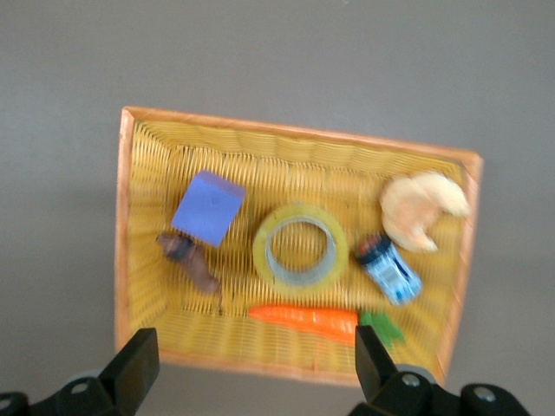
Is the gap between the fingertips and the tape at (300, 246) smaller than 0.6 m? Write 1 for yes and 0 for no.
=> 1
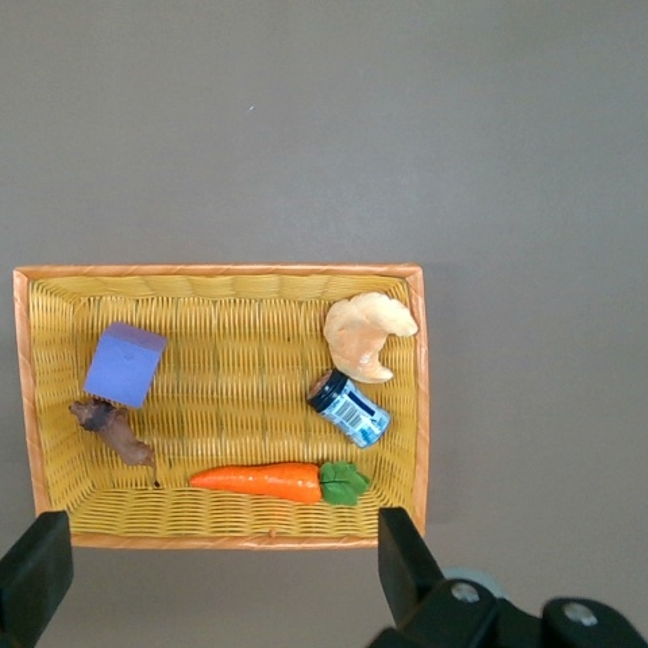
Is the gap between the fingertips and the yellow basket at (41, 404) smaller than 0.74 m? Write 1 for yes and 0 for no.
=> 1
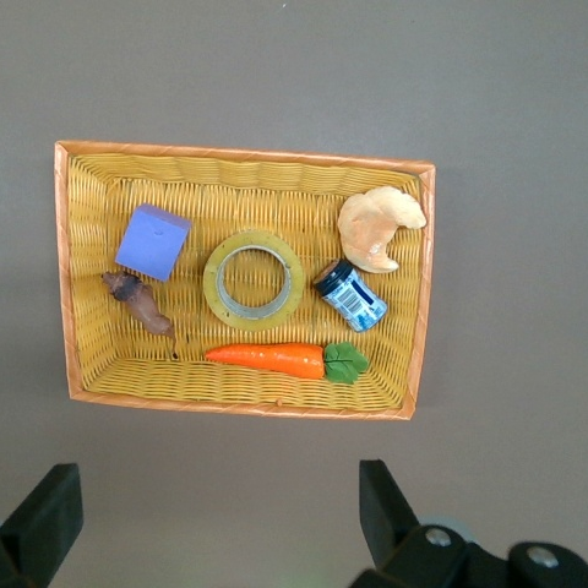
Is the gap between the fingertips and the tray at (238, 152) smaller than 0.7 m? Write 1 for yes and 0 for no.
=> 1
